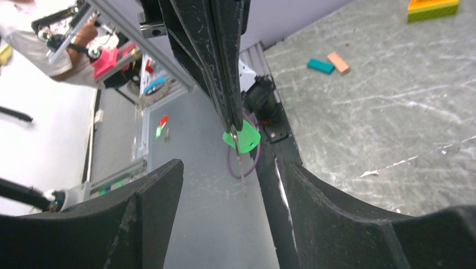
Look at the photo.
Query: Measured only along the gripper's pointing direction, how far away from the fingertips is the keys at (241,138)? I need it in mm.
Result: 25 mm.
